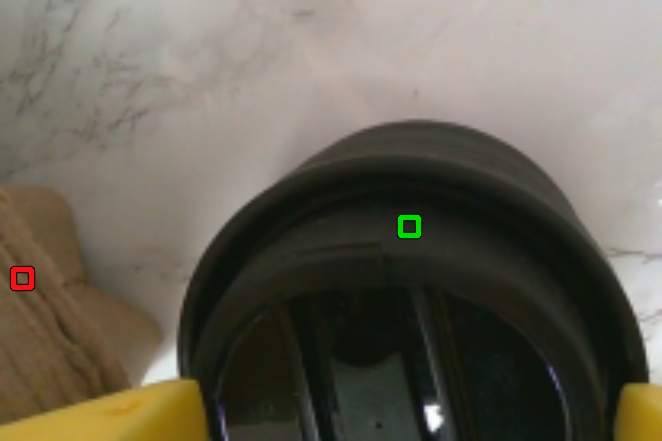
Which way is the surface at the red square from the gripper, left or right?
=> left
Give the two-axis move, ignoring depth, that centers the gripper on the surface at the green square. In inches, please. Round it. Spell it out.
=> zero inches left / one inch up
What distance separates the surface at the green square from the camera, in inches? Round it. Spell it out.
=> four inches
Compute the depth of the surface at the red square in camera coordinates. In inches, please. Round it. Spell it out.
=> four inches
